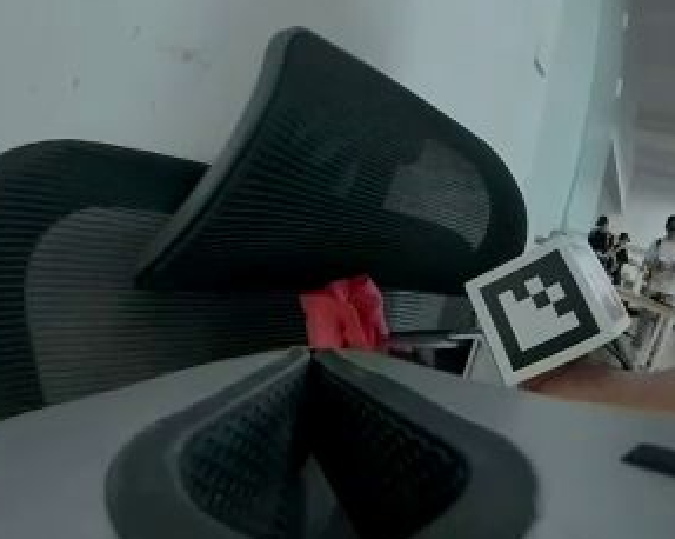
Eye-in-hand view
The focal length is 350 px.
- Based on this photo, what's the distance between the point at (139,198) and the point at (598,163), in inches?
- Close to 64.4 inches.
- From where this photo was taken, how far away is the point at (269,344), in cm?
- It's about 28.3 centimetres away.
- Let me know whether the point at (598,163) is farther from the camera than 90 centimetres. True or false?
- True
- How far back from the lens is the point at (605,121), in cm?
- 120.7 centimetres, roughly.
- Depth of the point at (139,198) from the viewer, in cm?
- I'd estimate 20.1 centimetres.
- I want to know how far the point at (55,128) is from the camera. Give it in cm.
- Looks like 18.9 centimetres.
